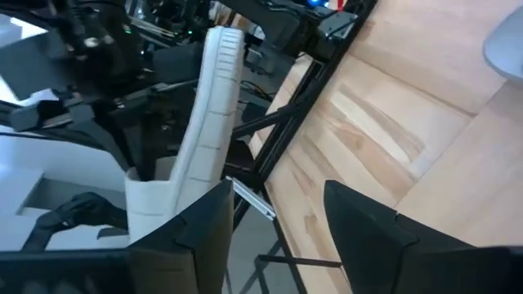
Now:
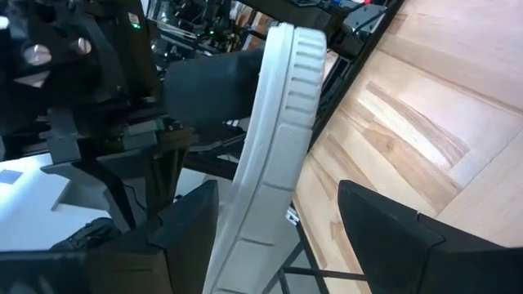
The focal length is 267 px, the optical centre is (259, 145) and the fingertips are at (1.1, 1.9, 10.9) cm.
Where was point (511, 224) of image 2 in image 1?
[454, 209]
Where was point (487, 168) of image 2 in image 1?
[437, 162]
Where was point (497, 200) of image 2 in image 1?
[444, 189]
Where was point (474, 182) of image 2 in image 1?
[427, 174]
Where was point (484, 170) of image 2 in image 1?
[435, 163]
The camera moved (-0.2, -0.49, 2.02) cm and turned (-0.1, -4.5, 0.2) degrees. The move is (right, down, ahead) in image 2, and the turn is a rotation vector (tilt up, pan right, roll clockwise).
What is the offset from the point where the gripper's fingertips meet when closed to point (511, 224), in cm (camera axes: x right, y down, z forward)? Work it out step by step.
Match in image 1: (454, 209)
Lens distortion: small
Without the rotation = (454, 209) rotated by (0.1, 4.5, -0.2) degrees = (488, 212)
Disparity in x = 488 - 511 = -23 px
Pixels from centre = 488 - 259 = 229 px
Depth = (focal length * move right - pixels from centre * move ahead) / disparity = (267 * (-0.2) - 229 * 2.02) / (-23) = (-53.4 - 462.58) / (-23) = -515.98 / (-23) = 22.4 cm
Right of the camera: about 21.5 cm
Down from the camera: about 6.7 cm
From the fingertips = (right, down, depth) - fingertips = (21.5, 6.7, 22.4) - (1.1, 1.9, 10.9) = (20.4, 4.8, 11.5) cm
Would the fingertips close on that exact spot? no
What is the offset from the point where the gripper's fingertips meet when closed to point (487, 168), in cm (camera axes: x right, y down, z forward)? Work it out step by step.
Match in image 1: (437, 162)
Lens distortion: small
Without the rotation = (437, 162) rotated by (0.1, 4.5, -0.2) degrees = (469, 162)
Disparity in x = 469 - 487 = -18 px
Pixels from centre = 469 - 259 = 210 px
Depth = (focal length * move right - pixels from centre * move ahead) / disparity = (267 * (-0.2) - 210 * 2.02) / (-18) = (-53.4 - 424.2) / (-18) = -477.6 / (-18) = 26.5 cm
Right of the camera: about 23.0 cm
Down from the camera: about 2.3 cm
From the fingertips = (right, down, depth) - fingertips = (23.0, 2.3, 26.5) - (1.1, 1.9, 10.9) = (21.9, 0.4, 15.6) cm
Would the fingertips close on that exact spot? no
